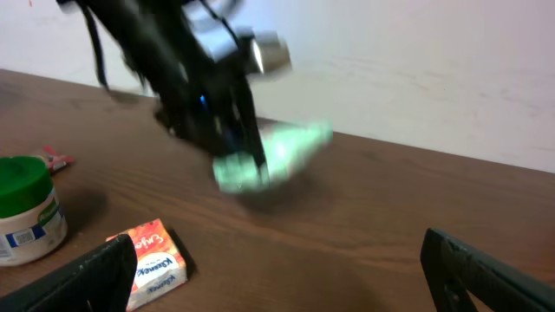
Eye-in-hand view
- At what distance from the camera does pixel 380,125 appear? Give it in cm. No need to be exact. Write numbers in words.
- fifty-nine centimetres
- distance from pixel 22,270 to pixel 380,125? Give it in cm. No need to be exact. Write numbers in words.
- fifty-nine centimetres
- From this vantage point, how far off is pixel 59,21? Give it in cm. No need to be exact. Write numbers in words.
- sixty-three centimetres
